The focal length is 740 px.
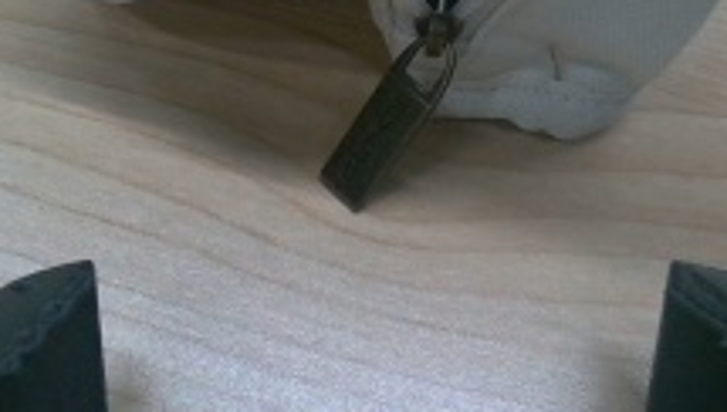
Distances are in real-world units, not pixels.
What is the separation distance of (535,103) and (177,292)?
6.4 cm

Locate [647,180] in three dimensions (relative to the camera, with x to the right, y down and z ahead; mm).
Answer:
(47, -4, 128)

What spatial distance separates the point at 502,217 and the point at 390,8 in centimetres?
3.8

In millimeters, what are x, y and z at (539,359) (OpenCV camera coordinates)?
(26, 23, 110)

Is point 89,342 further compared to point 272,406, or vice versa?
point 272,406

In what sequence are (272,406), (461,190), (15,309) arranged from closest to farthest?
(15,309) < (272,406) < (461,190)

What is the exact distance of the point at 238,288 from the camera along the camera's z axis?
0.113 meters

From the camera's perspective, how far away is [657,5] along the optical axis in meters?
0.104

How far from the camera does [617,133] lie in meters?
0.132

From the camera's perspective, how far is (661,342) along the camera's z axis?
0.088 meters

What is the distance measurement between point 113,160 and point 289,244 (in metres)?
0.035

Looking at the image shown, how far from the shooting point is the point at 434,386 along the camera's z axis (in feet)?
0.349

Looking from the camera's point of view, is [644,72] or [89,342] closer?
[89,342]

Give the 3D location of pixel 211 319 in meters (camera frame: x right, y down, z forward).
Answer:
(-0.023, 0.017, 0.110)

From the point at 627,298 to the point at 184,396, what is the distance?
6.9 centimetres

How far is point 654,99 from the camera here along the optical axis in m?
0.137

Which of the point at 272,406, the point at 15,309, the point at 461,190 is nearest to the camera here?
the point at 15,309

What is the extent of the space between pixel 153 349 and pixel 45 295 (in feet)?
0.100

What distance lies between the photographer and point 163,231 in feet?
0.387

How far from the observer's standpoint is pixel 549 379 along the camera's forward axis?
0.108m

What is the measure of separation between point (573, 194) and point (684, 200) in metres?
0.018

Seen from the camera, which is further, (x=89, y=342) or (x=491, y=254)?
(x=491, y=254)

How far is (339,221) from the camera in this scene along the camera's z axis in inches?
4.74
